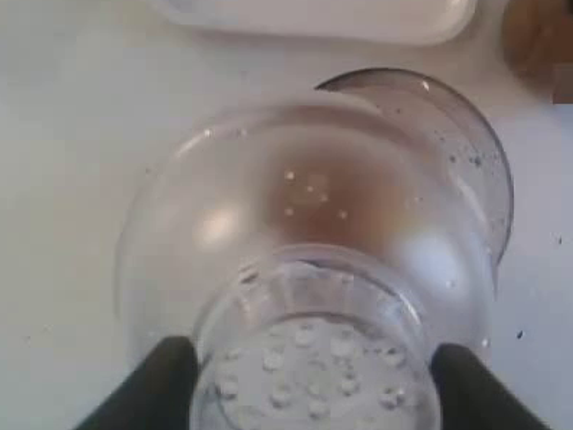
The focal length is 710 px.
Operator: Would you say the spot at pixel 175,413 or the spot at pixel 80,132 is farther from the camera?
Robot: the spot at pixel 80,132
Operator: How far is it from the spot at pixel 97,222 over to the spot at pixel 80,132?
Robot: roughly 47 millimeters
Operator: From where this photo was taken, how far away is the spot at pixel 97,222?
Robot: roughly 361 millimeters
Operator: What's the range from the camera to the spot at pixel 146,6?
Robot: roughly 370 millimeters
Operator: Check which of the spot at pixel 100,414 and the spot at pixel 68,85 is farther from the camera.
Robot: the spot at pixel 68,85
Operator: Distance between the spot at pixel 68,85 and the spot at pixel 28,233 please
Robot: roughly 76 millimeters
